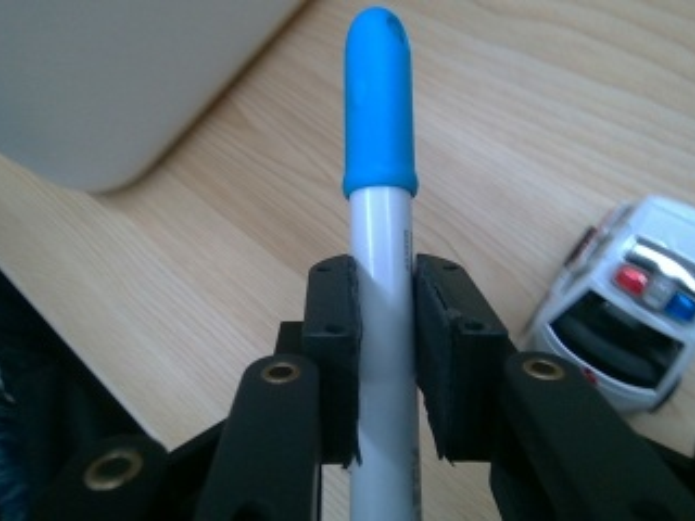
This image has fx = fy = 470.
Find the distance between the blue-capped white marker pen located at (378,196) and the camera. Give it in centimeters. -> 10.7 cm
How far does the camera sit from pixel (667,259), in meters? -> 0.124 m
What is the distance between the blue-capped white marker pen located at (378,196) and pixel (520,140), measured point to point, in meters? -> 0.105 m
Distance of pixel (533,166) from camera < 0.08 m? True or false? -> false
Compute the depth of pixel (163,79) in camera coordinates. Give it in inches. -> 7.1 in
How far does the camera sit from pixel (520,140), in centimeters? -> 18.6 cm
